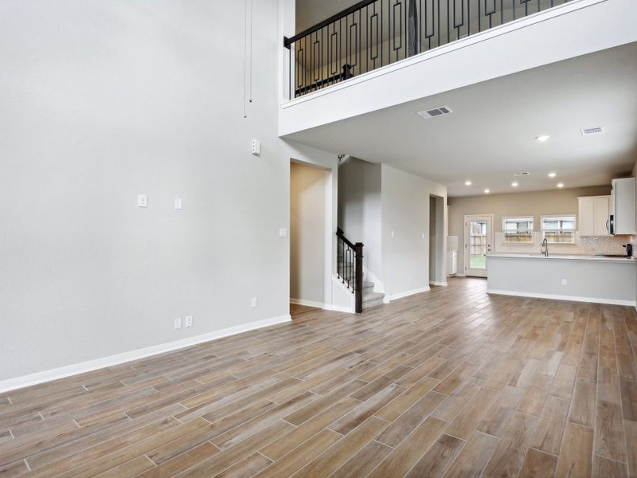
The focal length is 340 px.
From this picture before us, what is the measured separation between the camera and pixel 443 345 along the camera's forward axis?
3.85 metres

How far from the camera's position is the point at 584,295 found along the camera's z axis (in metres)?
6.52

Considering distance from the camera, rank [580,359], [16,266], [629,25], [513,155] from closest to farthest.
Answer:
[629,25], [16,266], [580,359], [513,155]

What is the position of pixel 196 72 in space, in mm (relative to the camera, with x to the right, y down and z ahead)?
(-1394, -1903, 3977)

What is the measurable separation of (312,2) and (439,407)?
22.4 feet

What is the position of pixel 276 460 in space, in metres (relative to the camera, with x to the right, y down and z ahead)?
(-0.22, 1.19, 1.85)

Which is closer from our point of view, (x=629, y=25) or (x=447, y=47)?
(x=629, y=25)

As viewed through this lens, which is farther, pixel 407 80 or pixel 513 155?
pixel 513 155

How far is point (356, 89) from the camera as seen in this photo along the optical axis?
3947 millimetres

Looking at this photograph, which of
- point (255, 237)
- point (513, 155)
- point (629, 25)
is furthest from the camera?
point (513, 155)

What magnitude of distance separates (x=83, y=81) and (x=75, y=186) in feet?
3.12

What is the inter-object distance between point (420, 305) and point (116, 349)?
4735 millimetres

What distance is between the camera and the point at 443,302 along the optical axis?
6547 mm

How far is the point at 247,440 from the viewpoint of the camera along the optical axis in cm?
206

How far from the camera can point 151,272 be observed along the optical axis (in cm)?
360

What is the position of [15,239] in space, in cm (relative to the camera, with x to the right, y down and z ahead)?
(-243, 0, 284)

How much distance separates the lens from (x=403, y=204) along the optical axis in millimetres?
7198

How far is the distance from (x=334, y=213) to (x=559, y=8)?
384 cm

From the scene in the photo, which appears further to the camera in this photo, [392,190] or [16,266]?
[392,190]

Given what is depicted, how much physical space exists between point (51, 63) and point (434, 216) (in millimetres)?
8563

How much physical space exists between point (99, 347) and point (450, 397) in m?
3.13

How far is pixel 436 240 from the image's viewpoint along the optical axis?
9.34 meters

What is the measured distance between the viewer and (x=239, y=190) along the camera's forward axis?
14.5 feet
